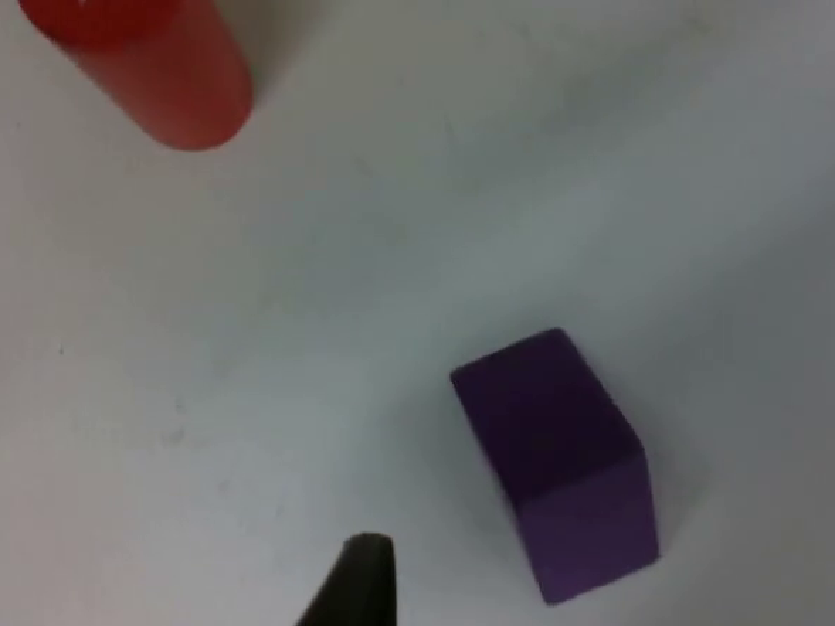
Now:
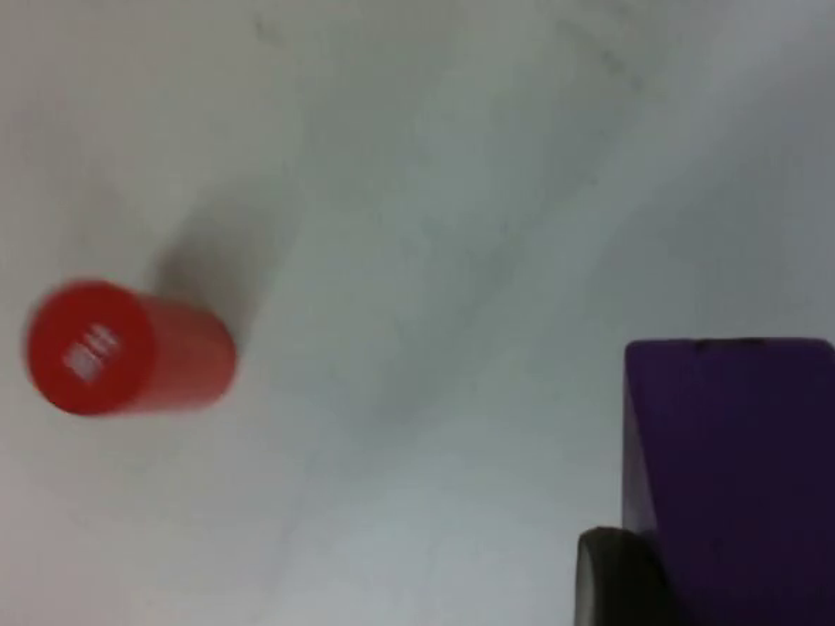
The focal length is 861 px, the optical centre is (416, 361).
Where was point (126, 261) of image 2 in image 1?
out of view
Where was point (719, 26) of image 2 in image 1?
out of view
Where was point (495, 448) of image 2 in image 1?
[518, 294]
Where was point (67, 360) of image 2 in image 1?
out of view
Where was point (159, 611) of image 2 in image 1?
[64, 361]
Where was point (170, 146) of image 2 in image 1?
out of view
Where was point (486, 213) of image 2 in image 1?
[595, 16]
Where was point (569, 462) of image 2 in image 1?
[597, 336]
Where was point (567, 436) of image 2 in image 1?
[605, 306]
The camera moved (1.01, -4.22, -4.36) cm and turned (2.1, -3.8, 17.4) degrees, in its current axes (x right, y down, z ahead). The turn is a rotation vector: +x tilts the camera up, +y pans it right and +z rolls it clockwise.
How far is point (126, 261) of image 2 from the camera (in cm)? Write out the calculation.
Match in image 1: out of view, so can't triangulate
Depth by eye ≈ 25.4 cm
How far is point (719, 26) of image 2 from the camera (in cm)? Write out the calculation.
Match in image 1: out of view, so can't triangulate
Depth by eye ≈ 24.9 cm
